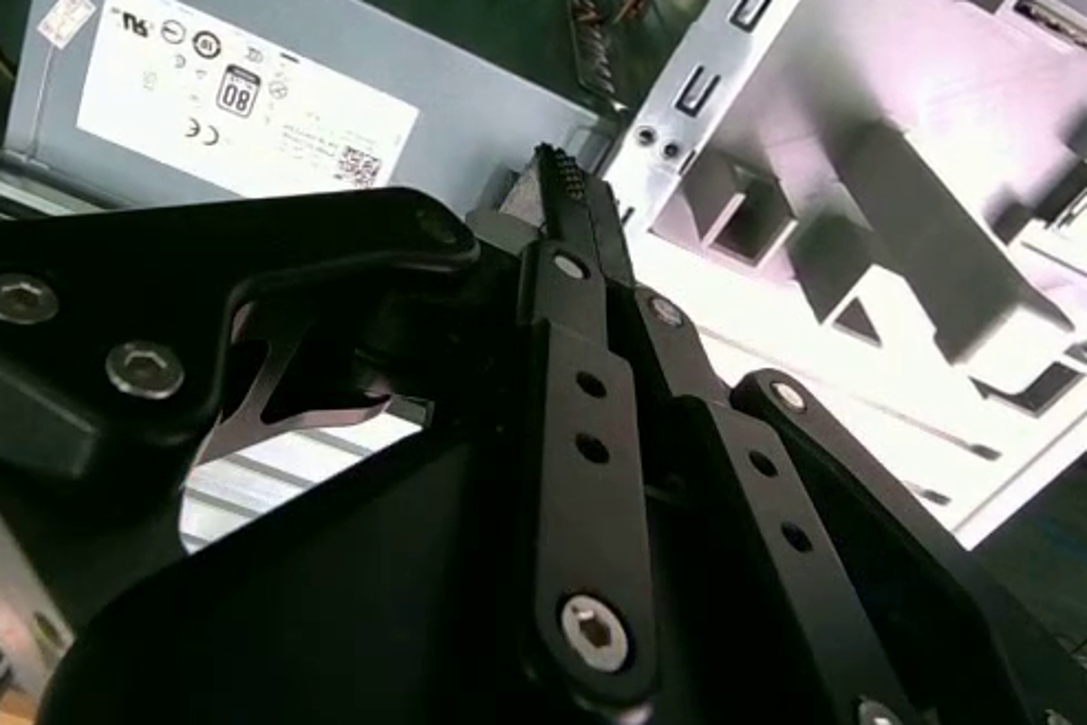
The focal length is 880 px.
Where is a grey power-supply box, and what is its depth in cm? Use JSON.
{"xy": [263, 20], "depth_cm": 20.5}
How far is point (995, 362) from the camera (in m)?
0.27
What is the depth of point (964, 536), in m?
0.52
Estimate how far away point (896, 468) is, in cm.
49.0
